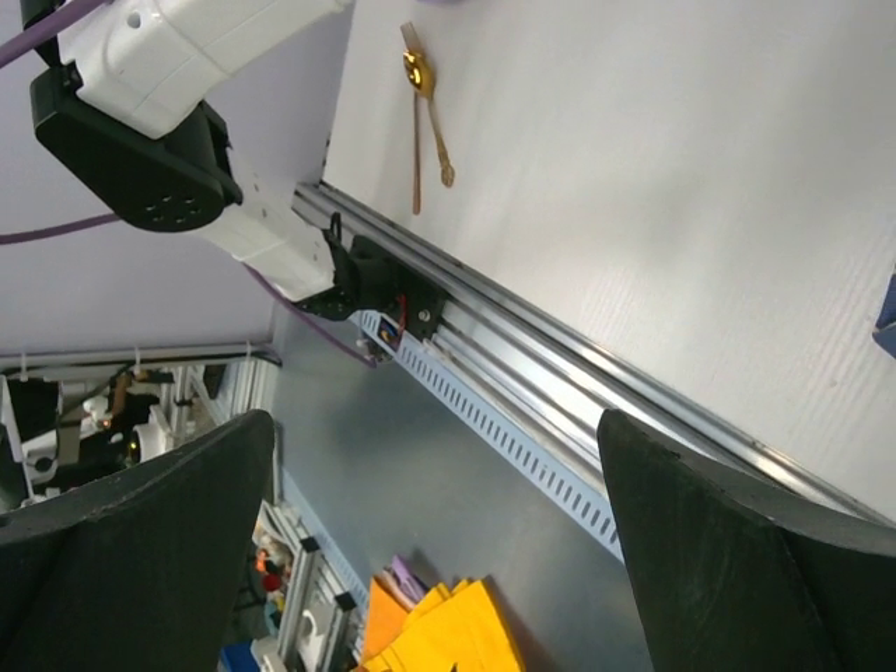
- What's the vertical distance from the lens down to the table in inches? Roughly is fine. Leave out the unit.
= 16
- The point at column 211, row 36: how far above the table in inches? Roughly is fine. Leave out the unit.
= 12
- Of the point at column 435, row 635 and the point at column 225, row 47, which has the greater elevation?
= point at column 225, row 47
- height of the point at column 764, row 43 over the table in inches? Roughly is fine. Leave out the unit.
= 0
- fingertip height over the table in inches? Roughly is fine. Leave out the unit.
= 12
